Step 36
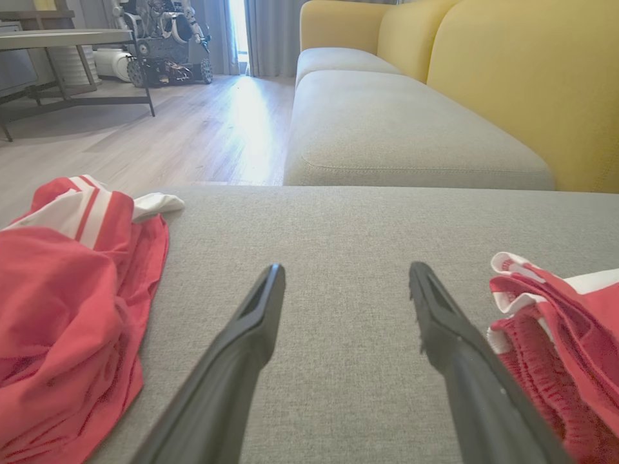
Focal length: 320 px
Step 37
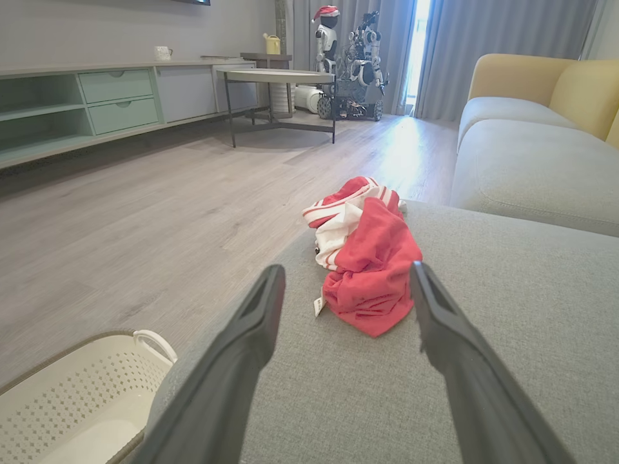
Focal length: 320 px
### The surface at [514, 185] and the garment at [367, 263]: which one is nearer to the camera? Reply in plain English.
The closer one is the garment at [367, 263].

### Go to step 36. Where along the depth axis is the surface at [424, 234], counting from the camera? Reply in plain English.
Maybe 312 mm.

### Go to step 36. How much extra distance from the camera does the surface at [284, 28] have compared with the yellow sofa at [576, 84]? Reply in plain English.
Just about 2657 mm.

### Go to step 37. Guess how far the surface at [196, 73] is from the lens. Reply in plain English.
2208 mm or so.

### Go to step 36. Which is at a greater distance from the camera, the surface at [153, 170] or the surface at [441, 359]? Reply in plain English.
The surface at [153, 170] is further away.

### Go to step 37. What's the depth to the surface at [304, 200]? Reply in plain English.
It's 1466 mm away.

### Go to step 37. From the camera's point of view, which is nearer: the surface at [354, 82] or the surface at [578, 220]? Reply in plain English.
It looks like the surface at [578, 220] is nearer.

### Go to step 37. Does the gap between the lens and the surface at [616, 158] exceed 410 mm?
yes

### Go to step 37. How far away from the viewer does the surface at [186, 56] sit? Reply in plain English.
That's 2507 mm.

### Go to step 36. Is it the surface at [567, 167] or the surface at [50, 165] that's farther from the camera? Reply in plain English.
The surface at [50, 165] lies farther out.

